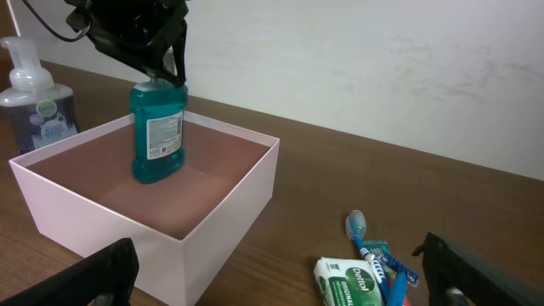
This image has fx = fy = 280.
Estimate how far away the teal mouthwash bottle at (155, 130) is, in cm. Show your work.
True size ≈ 5.9 cm
Opposite edges: (135, 130), (181, 130)
Size in the image = 181 − 135 = 46 px
Depth = focal length × true size / size in the image = 280 × 5.9 / 46 = 35.9 cm
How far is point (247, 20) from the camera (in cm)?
57.7
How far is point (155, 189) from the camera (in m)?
0.374
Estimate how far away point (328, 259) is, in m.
0.264
